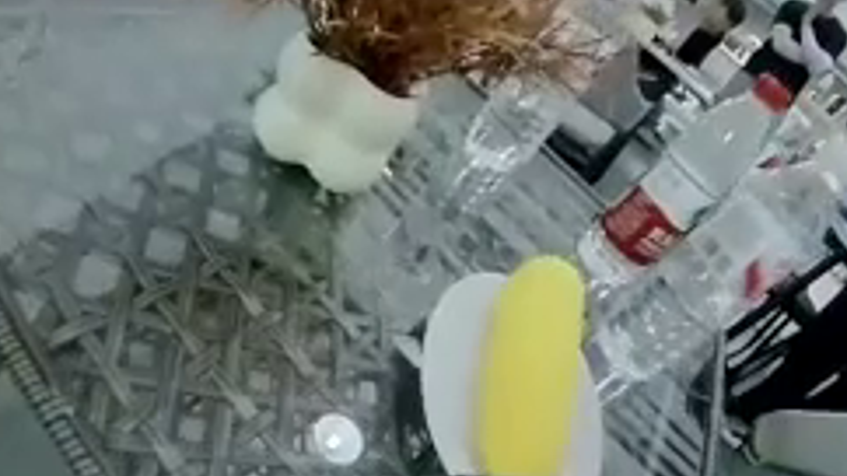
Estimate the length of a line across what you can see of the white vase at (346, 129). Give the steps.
Actual span ≈ 8.3 cm
Edges: (270, 86), (389, 154)
Span in pixels = sqrt((389 - 270)^2 + (154 - 86)^2) = 137 px
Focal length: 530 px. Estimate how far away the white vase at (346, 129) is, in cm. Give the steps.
Distance from the camera = focal length * actual span / span in pixels = 530 * 8.3 / 137 = 32.1 cm
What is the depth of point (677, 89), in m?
2.34
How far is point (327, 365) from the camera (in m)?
0.26
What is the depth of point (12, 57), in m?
0.26
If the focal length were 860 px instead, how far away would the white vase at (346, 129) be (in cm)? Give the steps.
Distance from the camera = focal length * actual span / span in pixels = 860 * 8.3 / 137 = 52.1 cm
